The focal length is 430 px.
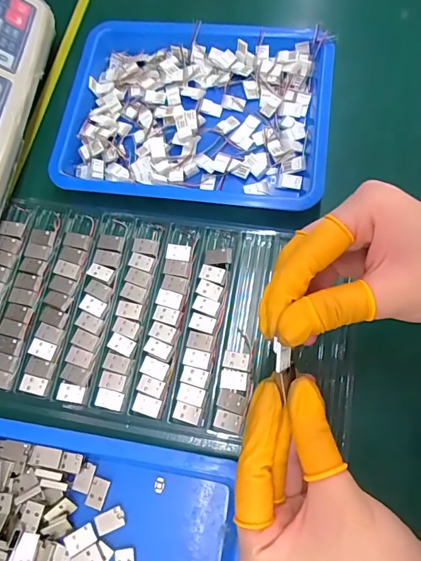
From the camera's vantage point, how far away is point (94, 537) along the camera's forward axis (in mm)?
269

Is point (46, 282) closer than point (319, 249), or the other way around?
point (319, 249)

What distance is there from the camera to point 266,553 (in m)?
0.19

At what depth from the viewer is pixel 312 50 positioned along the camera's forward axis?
1.195ft

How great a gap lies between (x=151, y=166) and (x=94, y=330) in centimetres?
14.1

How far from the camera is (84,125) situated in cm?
36.2

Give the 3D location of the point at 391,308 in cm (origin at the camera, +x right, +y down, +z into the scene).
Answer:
(8.4, 1.3, 19.9)

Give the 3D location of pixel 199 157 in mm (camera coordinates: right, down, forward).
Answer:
(-9, -101, 353)

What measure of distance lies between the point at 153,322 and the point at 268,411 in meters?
0.14

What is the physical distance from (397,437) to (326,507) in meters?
0.13

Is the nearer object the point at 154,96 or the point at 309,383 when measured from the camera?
the point at 309,383

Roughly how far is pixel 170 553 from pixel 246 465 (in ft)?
0.39

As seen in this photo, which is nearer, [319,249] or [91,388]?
[319,249]

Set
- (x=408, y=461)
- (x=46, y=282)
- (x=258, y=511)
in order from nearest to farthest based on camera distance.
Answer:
(x=258, y=511), (x=408, y=461), (x=46, y=282)

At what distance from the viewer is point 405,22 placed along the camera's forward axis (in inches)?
15.37

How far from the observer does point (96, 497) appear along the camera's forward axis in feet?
0.91

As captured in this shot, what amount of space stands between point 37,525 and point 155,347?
131mm

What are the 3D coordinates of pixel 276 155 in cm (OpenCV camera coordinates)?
(5.4, -10.2, 34.7)

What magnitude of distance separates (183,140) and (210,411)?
0.709 ft

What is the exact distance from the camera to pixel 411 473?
11.11 inches

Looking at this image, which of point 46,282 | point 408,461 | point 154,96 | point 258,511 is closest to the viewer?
point 258,511

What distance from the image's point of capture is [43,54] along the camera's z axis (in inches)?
15.08

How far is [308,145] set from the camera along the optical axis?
35.2 centimetres
